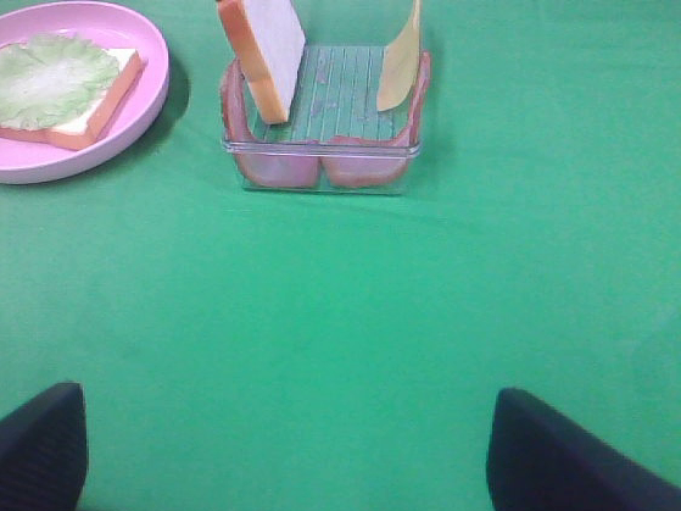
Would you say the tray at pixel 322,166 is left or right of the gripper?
right

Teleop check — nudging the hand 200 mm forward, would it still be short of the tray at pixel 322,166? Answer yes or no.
yes

